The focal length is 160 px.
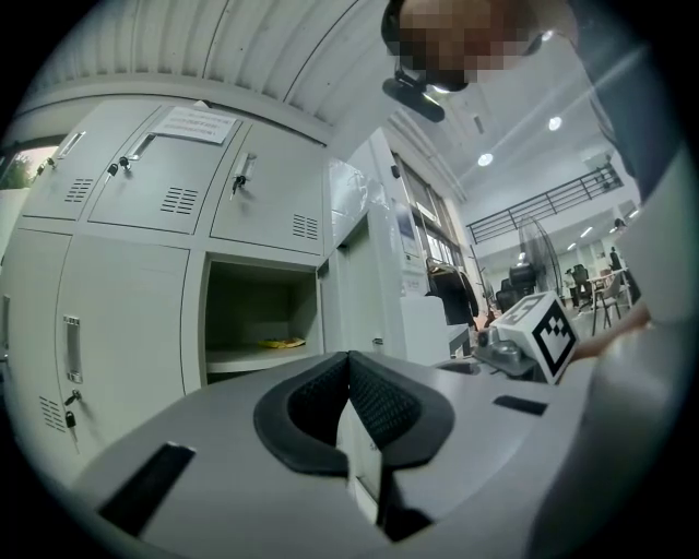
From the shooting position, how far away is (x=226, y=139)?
30.6 centimetres

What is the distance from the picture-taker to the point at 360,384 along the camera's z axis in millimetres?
88

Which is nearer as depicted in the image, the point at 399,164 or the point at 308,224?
the point at 308,224

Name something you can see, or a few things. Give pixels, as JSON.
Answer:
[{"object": "door", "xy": [366, 284]}]

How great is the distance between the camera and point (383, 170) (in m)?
1.877

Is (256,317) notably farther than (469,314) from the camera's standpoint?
No

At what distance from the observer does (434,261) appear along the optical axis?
1847 mm

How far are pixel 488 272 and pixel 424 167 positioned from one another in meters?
3.981

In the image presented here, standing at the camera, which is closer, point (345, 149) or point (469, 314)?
point (345, 149)

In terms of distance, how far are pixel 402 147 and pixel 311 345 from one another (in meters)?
4.582

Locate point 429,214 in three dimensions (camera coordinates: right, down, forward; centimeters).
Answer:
(193.7, -140.4, 352.2)

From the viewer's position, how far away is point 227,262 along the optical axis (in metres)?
0.288

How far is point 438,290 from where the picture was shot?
1.704 meters

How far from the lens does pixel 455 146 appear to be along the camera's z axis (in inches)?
133.14

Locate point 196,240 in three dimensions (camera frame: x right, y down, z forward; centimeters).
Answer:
(-28.1, -6.2, 23.8)

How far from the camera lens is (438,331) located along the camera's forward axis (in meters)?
0.592

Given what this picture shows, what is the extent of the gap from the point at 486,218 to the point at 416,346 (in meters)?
6.642

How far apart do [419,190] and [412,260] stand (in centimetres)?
319.3
